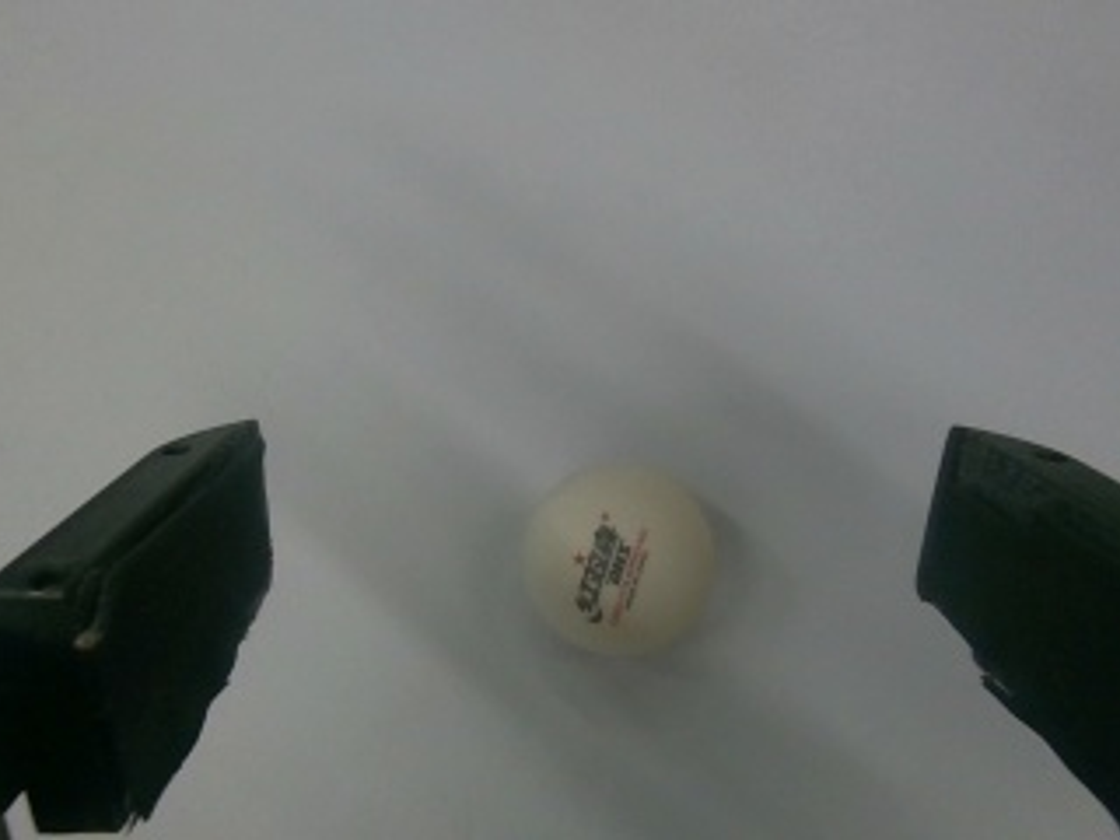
Q: Give me the depth of the cream-white table tennis ball @ <617, 544>.
A: Somewhere near 14.5 centimeters.
Q: The cream-white table tennis ball @ <617, 544> — how wide is it in reality?
A: roughly 3.8 centimeters
